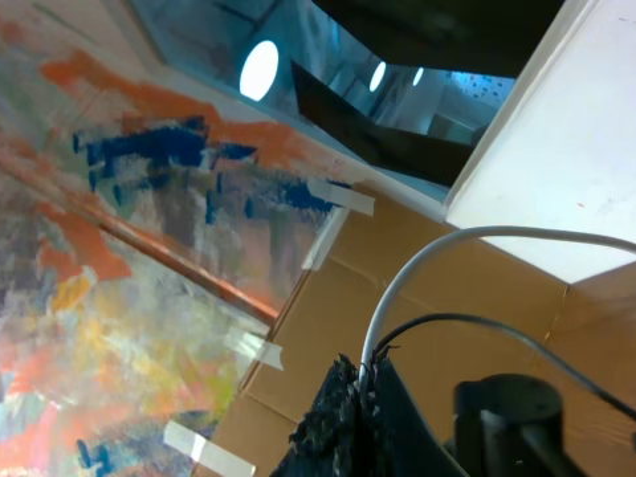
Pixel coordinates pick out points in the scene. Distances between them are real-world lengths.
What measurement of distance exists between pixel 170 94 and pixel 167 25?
0.179 meters

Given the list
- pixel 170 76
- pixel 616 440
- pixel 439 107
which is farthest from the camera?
pixel 170 76

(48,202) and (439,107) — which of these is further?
(48,202)

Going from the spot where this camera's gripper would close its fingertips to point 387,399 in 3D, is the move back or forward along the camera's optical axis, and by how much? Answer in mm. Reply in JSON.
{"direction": "back", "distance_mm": 22}

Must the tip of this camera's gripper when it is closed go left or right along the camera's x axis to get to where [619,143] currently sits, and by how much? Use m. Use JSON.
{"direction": "right", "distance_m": 0.409}

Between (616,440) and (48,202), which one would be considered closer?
(616,440)

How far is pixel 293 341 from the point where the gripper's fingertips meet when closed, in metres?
0.968

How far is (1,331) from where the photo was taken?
3.604 ft

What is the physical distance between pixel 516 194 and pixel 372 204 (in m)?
0.394

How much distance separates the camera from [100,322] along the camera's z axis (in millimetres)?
1090

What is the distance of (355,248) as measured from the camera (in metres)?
1.089

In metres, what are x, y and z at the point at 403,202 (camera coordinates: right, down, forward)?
(0.226, -0.095, 1.112)

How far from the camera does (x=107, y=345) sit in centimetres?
107.3

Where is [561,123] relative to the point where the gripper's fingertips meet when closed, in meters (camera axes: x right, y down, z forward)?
(0.341, -0.198, 0.491)

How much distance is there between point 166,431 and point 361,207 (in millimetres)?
704

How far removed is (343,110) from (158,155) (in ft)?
1.758

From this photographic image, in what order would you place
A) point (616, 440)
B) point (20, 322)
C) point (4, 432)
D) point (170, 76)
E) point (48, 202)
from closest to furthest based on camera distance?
point (616, 440) < point (4, 432) < point (20, 322) < point (48, 202) < point (170, 76)

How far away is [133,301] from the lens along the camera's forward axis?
1099mm

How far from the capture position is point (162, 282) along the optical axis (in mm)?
1107

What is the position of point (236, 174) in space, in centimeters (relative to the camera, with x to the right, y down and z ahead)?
(-21.5, -17.3, 117.4)

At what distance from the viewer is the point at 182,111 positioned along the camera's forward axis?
1.236m

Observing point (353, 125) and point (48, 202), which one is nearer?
point (353, 125)

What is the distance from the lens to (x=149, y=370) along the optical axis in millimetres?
1050

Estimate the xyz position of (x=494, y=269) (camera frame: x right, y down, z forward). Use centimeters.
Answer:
(44.4, 7.8, 104.5)

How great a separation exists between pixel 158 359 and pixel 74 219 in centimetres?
44.0

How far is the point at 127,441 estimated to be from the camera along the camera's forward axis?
100.8cm

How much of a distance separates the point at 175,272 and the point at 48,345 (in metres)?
0.341
